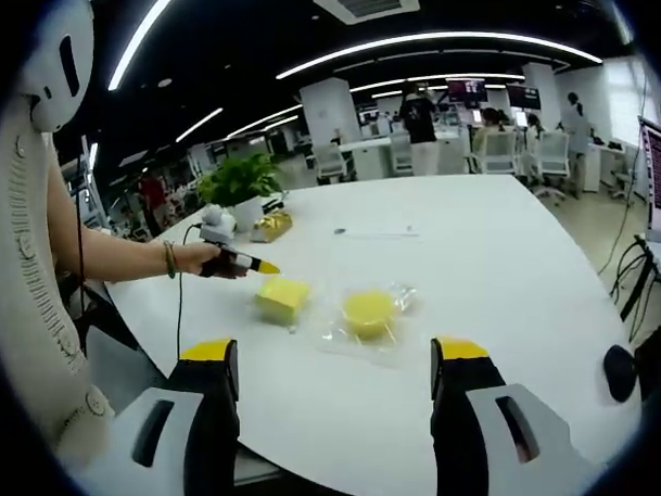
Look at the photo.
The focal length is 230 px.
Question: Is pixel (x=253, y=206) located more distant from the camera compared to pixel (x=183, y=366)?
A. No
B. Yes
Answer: B

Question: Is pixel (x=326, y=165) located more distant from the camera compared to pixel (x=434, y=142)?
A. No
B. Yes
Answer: B

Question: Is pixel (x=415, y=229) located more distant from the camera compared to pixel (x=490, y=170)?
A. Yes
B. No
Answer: B

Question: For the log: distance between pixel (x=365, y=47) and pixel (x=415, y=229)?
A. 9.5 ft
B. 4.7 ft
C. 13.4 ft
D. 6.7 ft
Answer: C

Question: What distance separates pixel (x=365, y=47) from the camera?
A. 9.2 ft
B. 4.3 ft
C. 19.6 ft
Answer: A

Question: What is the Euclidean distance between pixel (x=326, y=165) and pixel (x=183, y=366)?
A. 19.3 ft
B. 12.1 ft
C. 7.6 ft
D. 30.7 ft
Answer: B

